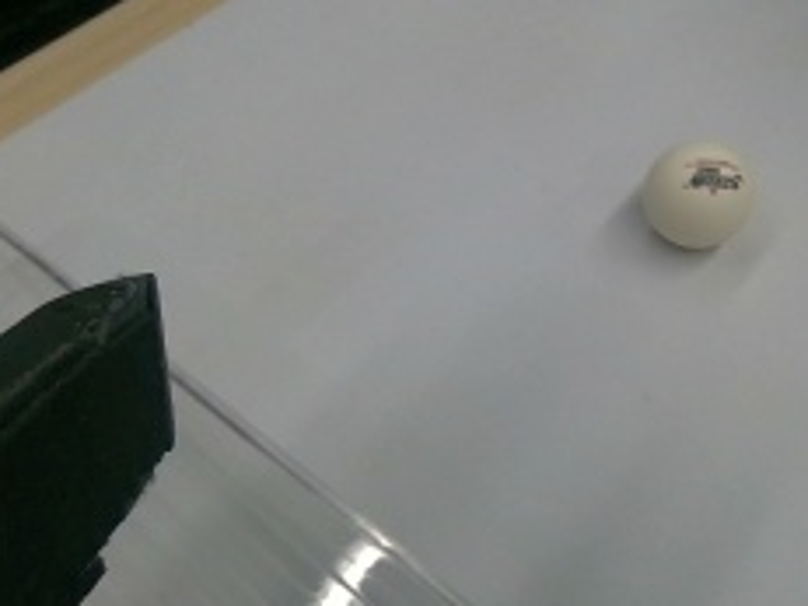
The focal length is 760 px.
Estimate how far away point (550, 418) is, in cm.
25.9
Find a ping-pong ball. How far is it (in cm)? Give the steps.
Position in the image: (701, 187)
Opposite edges: (659, 232), (736, 156)
Size in pixels = sqrt((736 - 659)**2 + (232 - 156)**2) = 108 px
True size ~ 3.8 cm
Distance = focal length * true size / size in pixels = 760 * 3.8 / 108 = 26.7 cm
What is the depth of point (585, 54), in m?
0.38
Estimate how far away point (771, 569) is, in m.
0.22
